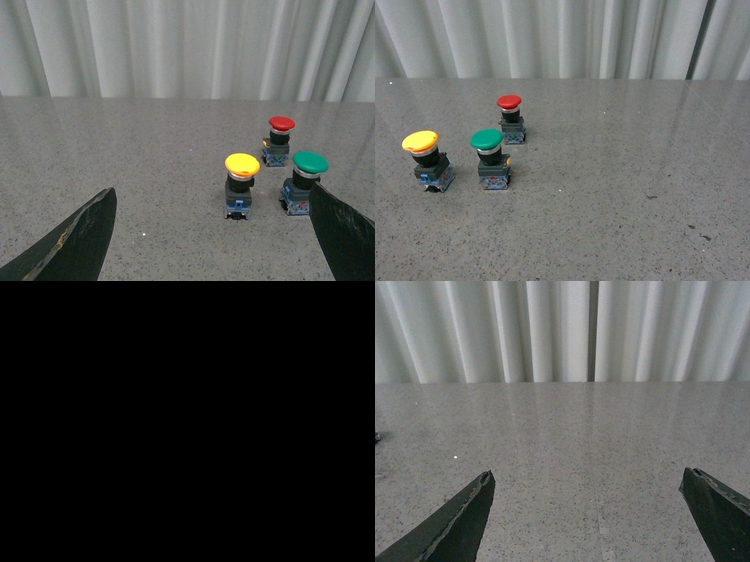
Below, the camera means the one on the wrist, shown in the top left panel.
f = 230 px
- how far r the fingers from the yellow button at pixel (240, 185)
A. 17.6 centimetres
B. 11.6 centimetres
- A. 17.6 centimetres
